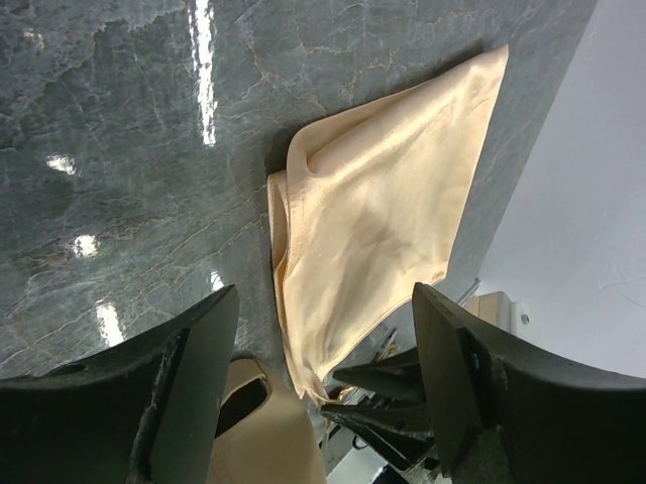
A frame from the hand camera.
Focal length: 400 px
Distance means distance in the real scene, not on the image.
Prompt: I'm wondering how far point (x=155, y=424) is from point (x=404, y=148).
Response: Estimated: 23.1 cm.

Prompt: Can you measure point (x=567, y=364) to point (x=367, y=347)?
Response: approx 37.2 cm

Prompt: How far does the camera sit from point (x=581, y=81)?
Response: Around 54.9 cm.

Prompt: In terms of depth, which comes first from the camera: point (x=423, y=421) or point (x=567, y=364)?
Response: Point (x=567, y=364) is nearer the lens.

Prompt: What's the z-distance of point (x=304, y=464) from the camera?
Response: Close to 24.0 cm.

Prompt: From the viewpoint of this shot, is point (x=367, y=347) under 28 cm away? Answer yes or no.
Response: No.

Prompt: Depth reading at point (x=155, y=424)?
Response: 7.9 cm, roughly.

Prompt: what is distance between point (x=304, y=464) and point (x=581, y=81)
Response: That's roughly 60.4 cm.

